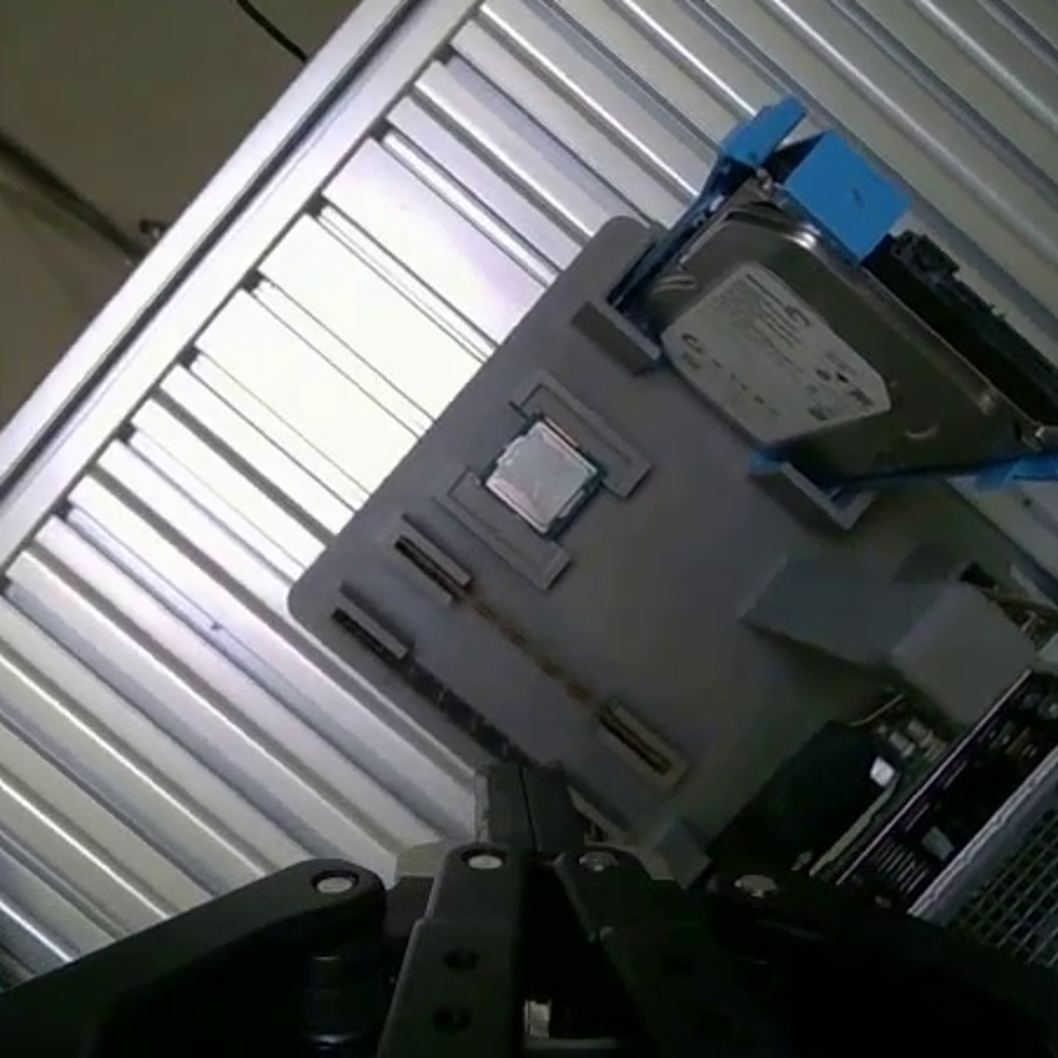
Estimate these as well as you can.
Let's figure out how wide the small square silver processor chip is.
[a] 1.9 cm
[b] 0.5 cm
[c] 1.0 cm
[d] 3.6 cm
[d]
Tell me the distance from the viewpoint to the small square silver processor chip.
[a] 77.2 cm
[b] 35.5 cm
[b]
